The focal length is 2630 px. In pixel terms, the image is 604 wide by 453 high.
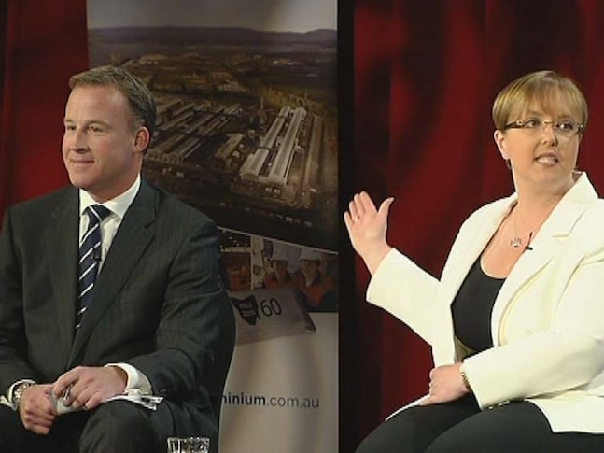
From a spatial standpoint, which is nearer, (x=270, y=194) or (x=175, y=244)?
(x=175, y=244)

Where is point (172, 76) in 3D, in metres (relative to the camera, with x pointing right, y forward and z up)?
(-0.46, 9.42, 0.54)

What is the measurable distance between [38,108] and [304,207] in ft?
4.73

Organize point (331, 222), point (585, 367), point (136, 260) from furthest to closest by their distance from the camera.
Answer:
point (331, 222) → point (136, 260) → point (585, 367)

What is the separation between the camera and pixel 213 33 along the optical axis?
30.8 ft

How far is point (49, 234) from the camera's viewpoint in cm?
658

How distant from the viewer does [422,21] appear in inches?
364

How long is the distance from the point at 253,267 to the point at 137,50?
2.94 ft

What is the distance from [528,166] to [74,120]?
4.13ft

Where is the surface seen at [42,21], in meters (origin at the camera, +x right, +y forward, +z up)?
(-1.00, 10.18, 0.79)

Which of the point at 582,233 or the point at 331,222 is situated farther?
the point at 331,222

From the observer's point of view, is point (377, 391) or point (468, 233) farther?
point (377, 391)

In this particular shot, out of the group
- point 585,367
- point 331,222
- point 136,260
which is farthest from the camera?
point 331,222

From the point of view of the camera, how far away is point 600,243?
5.49 metres

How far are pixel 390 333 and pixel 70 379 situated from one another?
3489mm

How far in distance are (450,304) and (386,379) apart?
11.2 feet

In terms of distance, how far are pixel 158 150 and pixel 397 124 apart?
34.8 inches

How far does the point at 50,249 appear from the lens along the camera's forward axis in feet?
21.4

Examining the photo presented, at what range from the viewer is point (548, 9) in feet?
29.1

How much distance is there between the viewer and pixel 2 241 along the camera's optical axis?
666 cm

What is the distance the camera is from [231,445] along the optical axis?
9.40m

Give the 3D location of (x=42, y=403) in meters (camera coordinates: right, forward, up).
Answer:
(-0.59, 5.99, -0.40)

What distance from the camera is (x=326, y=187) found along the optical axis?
9172 mm
